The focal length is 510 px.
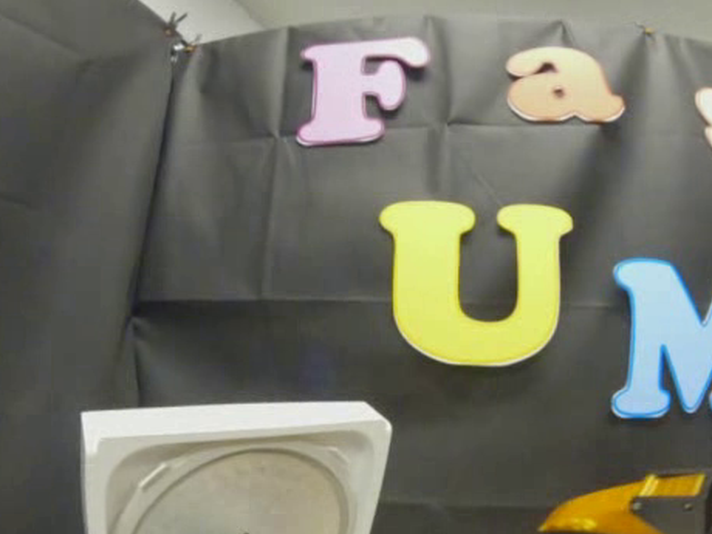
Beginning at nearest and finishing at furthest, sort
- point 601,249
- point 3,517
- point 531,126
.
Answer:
point 3,517, point 601,249, point 531,126

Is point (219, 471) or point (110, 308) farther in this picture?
point (110, 308)

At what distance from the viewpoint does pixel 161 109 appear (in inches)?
46.29

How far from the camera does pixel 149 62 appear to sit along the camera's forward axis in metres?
1.141

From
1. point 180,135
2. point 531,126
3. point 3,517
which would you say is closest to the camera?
point 3,517

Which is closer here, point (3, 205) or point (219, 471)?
point (219, 471)

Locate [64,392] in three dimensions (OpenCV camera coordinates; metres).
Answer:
(-0.540, 0.245, 0.772)

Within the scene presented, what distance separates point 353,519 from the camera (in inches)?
16.07

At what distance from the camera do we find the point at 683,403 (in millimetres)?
741

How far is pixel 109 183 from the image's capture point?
97.3cm

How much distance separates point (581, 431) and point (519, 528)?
0.237m

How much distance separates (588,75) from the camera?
1005 millimetres

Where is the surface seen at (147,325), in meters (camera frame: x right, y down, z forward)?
(-0.447, 0.133, 0.990)

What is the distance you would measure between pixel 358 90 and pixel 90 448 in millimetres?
1082

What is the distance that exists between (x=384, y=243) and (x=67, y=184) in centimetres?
64.9

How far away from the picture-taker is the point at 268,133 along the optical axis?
1.127m

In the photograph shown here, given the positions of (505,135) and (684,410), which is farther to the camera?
(505,135)

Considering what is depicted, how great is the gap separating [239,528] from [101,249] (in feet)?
2.578

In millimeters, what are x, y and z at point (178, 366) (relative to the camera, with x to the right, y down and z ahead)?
(-366, 225, 954)

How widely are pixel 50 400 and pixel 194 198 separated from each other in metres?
0.594

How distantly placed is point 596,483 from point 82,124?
1.305 m

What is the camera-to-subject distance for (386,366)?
895 mm

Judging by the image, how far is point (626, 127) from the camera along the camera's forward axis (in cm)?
94.5
